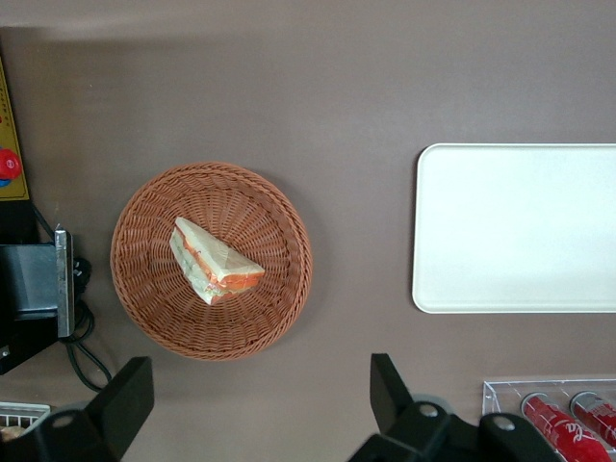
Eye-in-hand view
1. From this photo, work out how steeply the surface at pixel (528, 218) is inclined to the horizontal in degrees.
0 degrees
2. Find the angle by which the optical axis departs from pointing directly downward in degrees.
7 degrees
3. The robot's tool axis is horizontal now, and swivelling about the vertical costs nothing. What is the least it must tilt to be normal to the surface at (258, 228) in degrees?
88 degrees
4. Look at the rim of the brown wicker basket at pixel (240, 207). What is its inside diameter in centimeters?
27.5 cm
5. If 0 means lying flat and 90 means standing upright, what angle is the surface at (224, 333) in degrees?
50 degrees
